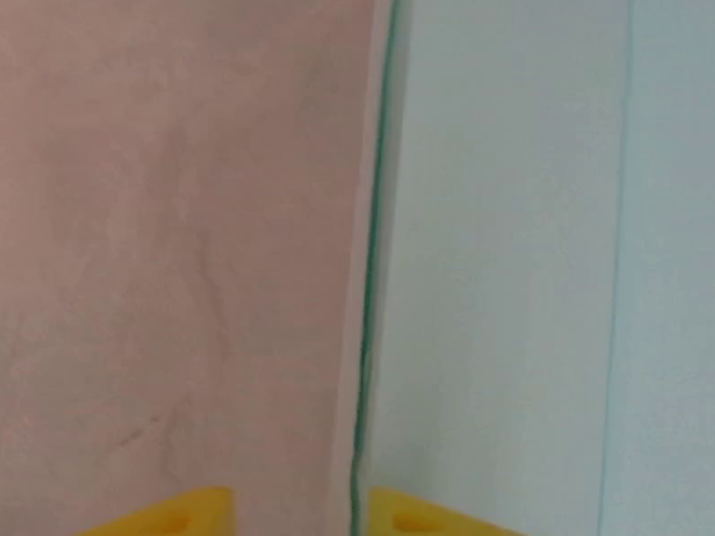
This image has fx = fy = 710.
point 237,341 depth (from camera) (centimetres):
21.2
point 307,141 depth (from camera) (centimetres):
21.1
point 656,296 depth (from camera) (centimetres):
16.5
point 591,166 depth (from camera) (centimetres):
16.7
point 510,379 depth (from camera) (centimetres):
14.8
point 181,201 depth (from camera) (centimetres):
22.4
